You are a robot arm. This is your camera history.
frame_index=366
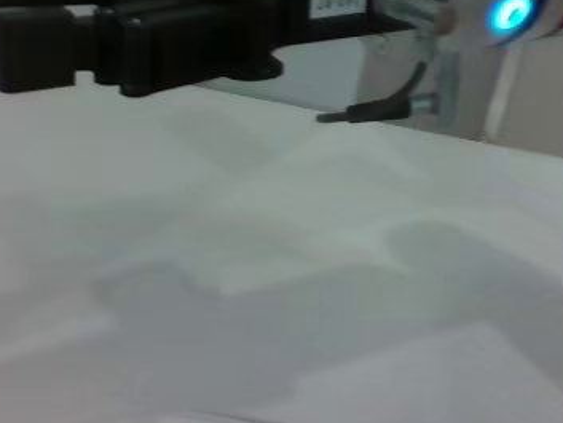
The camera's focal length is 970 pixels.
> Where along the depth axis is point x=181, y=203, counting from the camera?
Estimated at 0.503 meters.
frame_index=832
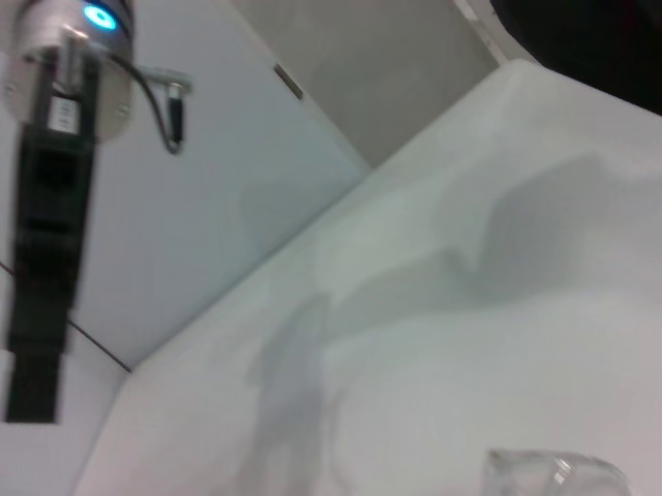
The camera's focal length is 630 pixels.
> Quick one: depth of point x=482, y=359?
It's roughly 0.335 meters from the lens.
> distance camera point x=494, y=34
Depth: 1.578 meters.
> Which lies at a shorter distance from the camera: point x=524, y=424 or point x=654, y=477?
It looks like point x=654, y=477 is nearer.
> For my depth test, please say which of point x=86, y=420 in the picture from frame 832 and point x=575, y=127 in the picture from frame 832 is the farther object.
It's point x=86, y=420 in the picture from frame 832.
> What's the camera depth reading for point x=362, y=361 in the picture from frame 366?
I'd estimate 0.415 meters.
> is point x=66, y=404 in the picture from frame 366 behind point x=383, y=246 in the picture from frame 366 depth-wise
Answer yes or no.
no
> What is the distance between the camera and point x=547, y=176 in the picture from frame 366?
0.620 meters from the camera.
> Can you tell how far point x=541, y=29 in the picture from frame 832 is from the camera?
The depth is 0.881 meters.
